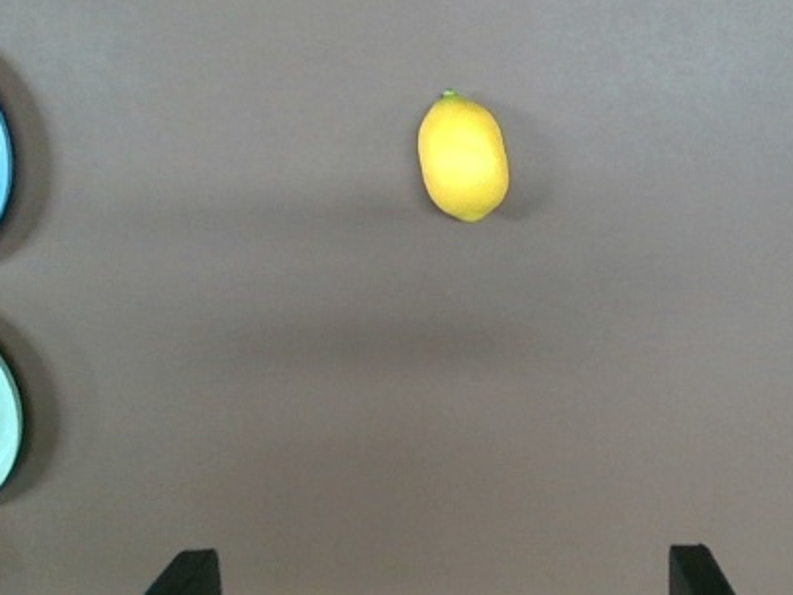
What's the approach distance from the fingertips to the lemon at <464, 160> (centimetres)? Approximately 36.0cm
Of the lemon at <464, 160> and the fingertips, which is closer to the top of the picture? The lemon at <464, 160>
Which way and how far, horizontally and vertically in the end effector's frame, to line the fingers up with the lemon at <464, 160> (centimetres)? 0.8cm to the left, then 9.9cm up
